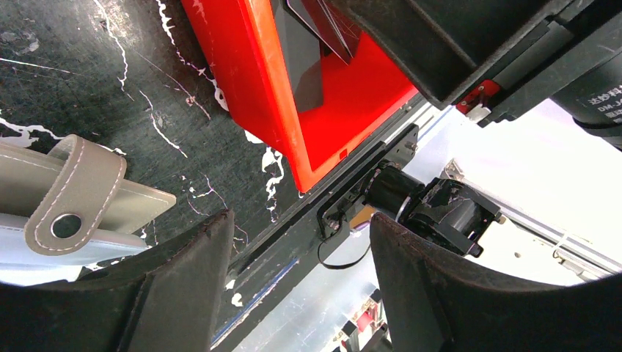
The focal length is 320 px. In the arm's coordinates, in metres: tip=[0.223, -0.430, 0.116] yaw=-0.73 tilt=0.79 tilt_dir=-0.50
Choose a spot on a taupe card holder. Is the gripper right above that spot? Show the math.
Taupe card holder: pixel (65, 188)
Going straight down, the gripper lands at: (191, 132)
Offset right in the picture ~ -0.073 m
Offset up in the picture ~ 0.037 m (measured parallel to the ground, though from here the point appears below the landing spot)
Picture right, in the arm's axes = (cos(yaw), sin(yaw)) = (cos(-0.73), sin(-0.73)) = (0.745, -0.667)
Picture up, in the arm's axes = (-sin(yaw), cos(yaw)) = (0.667, 0.745)
Move = offset right * picture right + offset up * picture up = -0.073 * (0.745, -0.667) + 0.037 * (0.667, 0.745) = (-0.030, 0.076) m
Target = tip + move = (0.223, -0.430) + (-0.030, 0.076) = (0.193, -0.354) m
Distance to move = sqrt((-0.030)**2 + 0.076**2) = 0.082 m
Lined up (within 0.02 m)? 0.082 >= 0.02, so no
